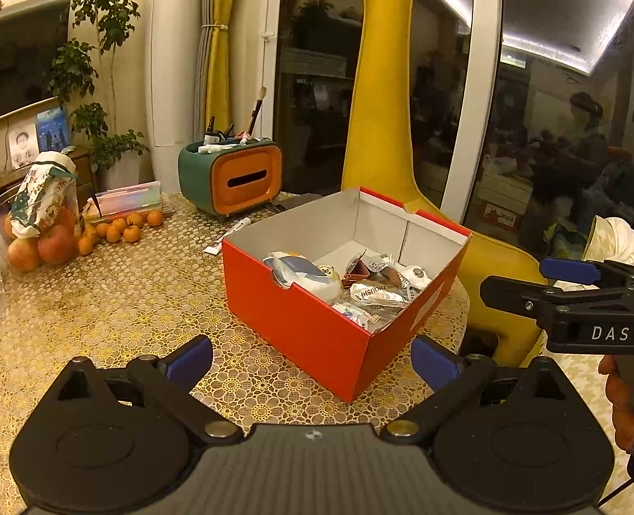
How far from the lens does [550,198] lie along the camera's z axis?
1.012 meters

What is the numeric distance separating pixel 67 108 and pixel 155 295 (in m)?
1.715

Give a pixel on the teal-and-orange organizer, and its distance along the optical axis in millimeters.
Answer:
(233,176), 565 millimeters

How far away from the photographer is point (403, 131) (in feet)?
2.106

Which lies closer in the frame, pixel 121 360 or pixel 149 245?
pixel 121 360

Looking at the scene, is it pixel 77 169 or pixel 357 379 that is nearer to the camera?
pixel 357 379

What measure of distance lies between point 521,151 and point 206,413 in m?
1.288

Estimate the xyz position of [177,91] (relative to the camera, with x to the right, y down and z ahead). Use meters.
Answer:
(-0.747, -0.903, 1.375)

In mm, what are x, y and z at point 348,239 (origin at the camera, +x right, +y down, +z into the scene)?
(58, -33, 559)

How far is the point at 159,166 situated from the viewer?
1591 mm

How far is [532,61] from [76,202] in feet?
4.680

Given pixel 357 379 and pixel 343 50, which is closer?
pixel 357 379

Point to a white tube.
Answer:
[240,226]

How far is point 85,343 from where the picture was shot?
0.310 meters

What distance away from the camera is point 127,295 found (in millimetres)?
397

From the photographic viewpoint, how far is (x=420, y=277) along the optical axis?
1.472 ft

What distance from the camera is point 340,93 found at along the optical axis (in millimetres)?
2041

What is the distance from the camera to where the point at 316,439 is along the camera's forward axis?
5.6 centimetres

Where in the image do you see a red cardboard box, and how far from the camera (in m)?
(315,319), 0.273 m

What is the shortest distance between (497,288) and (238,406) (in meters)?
0.257
